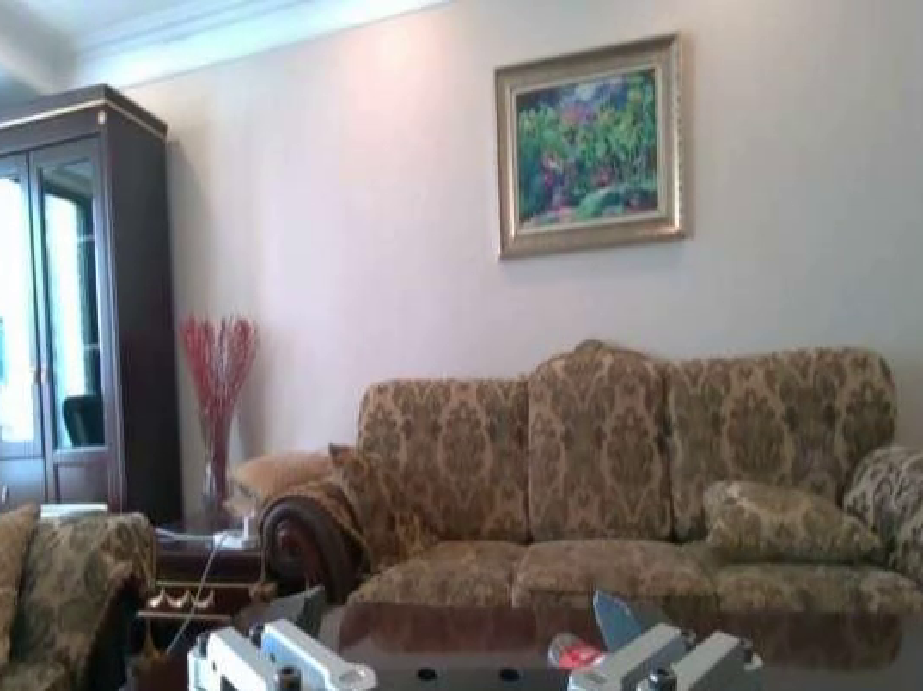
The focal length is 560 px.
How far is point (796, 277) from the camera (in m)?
2.254
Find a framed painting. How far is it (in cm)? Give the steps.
Location: (590, 119)
Endpoints: (499, 148), (681, 143)
Size in pixels = √((681 − 499)² + (148 − 143)²) = 182 px
Real size ≈ 77.2 cm
Depth = focal length × real size / size in pixels = 560 × 77.2 / 182 = 237.5 cm
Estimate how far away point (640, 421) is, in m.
2.146
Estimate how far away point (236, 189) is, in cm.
294.2
